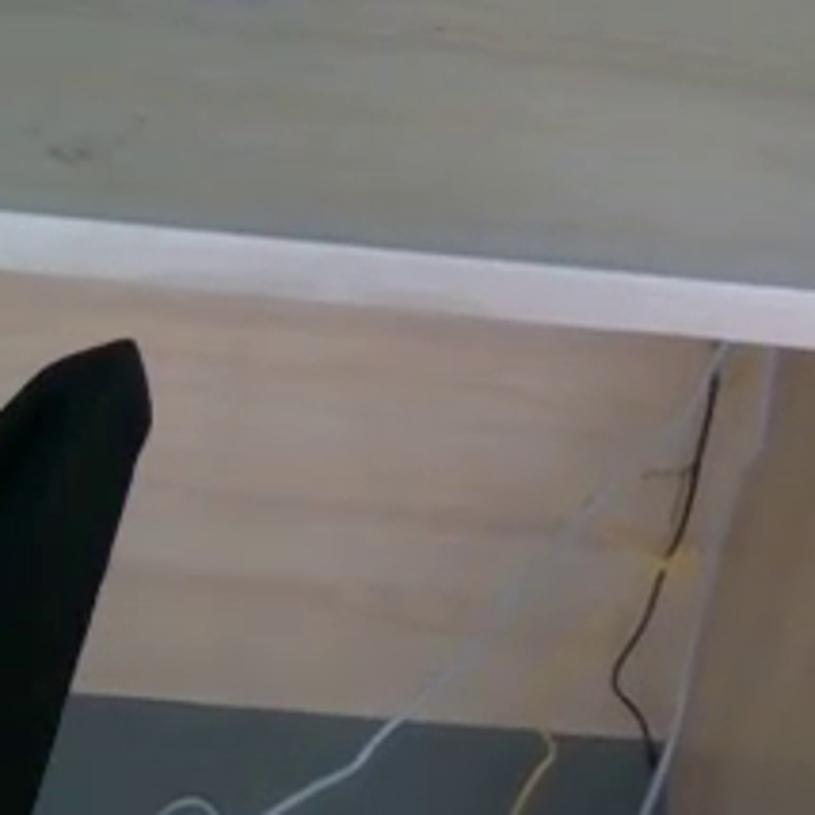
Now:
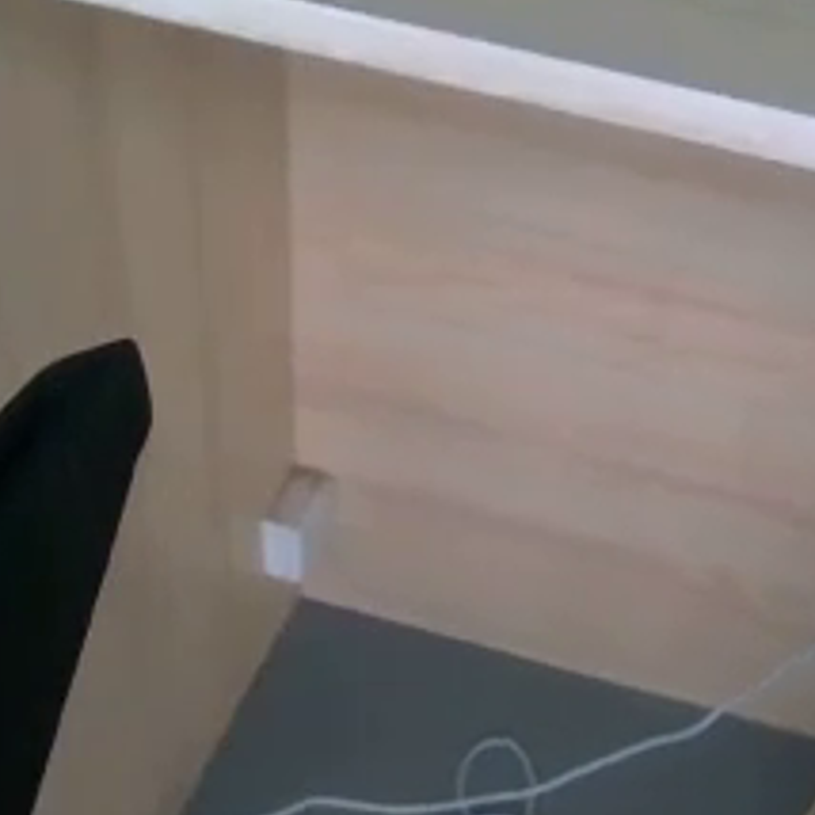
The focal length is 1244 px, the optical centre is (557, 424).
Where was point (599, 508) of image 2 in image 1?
[231, 542]
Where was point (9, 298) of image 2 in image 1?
out of view
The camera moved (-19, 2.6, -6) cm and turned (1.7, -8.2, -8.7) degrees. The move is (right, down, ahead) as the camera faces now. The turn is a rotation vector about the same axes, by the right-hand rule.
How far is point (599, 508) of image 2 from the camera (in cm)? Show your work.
Match in image 1: (231, 542)
Lens distortion: small
Corrected for the turn = (231, 542) rotated by (-1.7, 8.2, 8.7) degrees = (398, 539)
Disparity in x = 398 - 599 = -201 px
Pixels from centre = 398 - 557 = -159 px
Depth = (focal length × move right - pixels from centre × move ahead) / disparity = (1244 × (-19) - (-159) × (-6)) / (-201) = (-23636 - 954) / (-201) = -24590 / (-201) = 122.3 cm
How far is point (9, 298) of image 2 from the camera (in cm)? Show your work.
Match in image 1: out of view, so can't triangulate
Depth ≈ 67.9 cm
